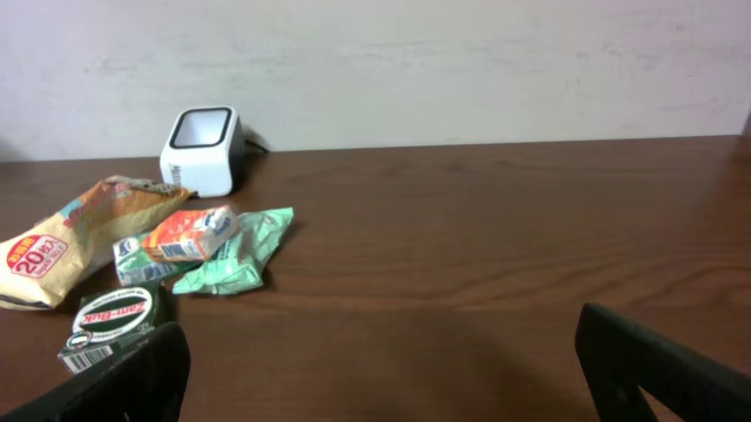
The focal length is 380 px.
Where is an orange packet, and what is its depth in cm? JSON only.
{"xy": [188, 232], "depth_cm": 32.7}
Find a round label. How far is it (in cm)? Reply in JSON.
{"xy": [115, 319], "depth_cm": 29.7}
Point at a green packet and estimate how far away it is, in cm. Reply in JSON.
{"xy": [241, 253], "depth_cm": 33.9}
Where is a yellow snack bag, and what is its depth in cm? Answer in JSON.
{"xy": [65, 239], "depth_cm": 32.9}
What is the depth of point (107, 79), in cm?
56.7
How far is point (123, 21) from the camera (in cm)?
52.3
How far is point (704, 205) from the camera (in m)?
0.43
